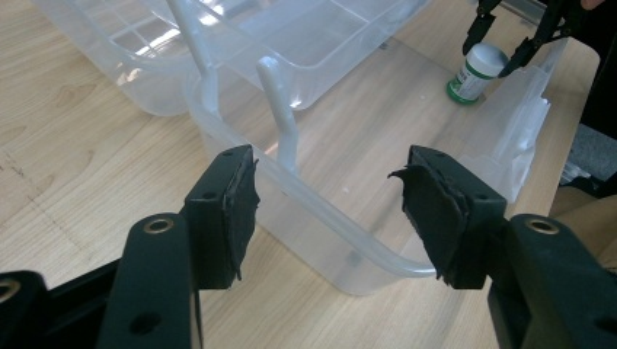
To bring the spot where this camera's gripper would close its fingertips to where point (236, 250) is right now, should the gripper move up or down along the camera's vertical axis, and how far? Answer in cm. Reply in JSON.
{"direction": "down", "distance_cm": 2.5}

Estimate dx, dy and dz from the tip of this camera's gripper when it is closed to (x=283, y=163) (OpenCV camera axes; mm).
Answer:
(-18, -1, 63)

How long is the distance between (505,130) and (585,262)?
202 mm

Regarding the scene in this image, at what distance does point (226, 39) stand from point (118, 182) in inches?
6.48

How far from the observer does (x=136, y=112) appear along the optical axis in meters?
0.289

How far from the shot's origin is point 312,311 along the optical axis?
229mm

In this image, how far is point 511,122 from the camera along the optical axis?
0.234 m

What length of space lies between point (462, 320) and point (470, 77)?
24.4cm

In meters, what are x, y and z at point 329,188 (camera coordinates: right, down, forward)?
(0.019, 0.012, 0.283)

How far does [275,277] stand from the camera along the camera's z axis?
237 millimetres

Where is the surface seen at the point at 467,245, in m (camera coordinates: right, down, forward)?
(0.040, 0.018, 0.079)

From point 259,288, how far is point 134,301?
0.619 feet

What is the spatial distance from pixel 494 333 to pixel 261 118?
269 millimetres

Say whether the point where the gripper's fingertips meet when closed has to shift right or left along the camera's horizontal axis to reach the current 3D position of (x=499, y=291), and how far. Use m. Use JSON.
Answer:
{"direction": "right", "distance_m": 0.040}

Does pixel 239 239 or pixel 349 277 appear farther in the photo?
pixel 349 277

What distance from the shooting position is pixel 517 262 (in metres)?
0.066

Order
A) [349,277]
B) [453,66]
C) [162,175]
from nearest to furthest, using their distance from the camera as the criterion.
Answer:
[349,277] < [162,175] < [453,66]

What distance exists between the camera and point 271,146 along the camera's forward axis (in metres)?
0.295

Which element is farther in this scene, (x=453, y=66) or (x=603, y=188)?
(x=603, y=188)

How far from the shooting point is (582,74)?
441mm

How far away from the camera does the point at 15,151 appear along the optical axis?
0.253 m

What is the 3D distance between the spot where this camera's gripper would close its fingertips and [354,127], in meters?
0.224

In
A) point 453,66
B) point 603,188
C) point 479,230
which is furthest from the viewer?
point 603,188

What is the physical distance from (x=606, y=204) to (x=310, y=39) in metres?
0.367

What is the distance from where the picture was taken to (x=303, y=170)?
0.287 metres

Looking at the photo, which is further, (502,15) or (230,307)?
(502,15)

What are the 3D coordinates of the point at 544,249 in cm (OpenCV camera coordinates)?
(4.8, 1.5, 6.3)
